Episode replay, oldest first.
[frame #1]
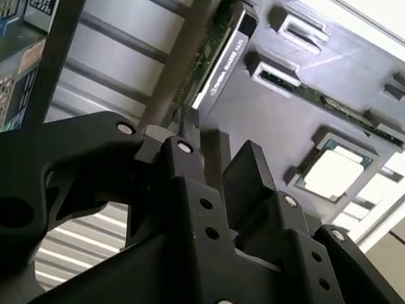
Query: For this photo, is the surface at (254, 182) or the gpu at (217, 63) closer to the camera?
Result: the surface at (254, 182)
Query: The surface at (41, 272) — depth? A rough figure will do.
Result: 42 cm
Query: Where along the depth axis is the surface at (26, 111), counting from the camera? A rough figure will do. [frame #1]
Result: 29 cm
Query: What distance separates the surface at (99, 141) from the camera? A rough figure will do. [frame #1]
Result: 10 cm
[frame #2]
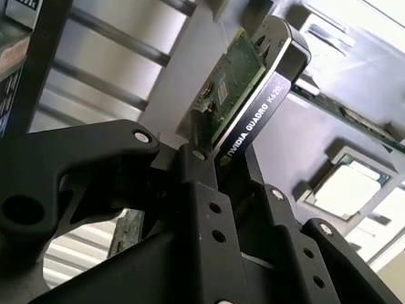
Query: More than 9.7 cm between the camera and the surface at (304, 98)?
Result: yes
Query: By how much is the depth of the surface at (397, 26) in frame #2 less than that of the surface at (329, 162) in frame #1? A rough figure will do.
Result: 7 cm
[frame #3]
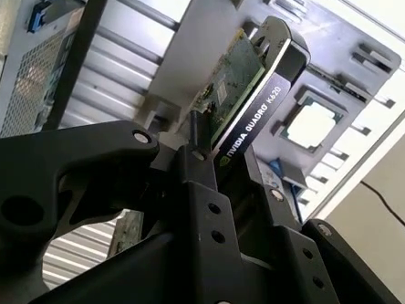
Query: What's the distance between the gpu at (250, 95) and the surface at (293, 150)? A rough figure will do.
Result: 31 cm
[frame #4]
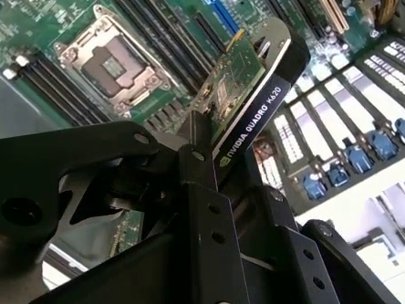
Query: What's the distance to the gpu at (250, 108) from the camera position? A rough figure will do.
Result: 13 cm
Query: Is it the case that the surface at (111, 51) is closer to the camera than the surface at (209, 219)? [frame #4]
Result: no
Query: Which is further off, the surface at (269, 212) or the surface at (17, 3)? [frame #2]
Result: the surface at (17, 3)
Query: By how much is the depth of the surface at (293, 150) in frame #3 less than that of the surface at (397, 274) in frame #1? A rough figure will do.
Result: 129 cm
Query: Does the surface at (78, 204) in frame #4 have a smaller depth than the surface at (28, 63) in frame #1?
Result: yes
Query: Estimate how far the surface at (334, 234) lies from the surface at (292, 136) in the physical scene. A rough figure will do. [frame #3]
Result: 29 cm
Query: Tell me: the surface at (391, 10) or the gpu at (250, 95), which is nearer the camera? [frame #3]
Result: the gpu at (250, 95)
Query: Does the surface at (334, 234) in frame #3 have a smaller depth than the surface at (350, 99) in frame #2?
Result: yes
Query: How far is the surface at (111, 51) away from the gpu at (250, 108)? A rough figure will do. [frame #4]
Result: 26 cm
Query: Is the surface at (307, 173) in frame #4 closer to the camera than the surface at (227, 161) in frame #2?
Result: no
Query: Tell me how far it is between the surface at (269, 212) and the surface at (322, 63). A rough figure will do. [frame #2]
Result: 17 cm
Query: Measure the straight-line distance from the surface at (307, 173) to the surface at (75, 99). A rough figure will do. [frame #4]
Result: 24 cm
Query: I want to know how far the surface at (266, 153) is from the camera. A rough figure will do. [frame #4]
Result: 37 cm
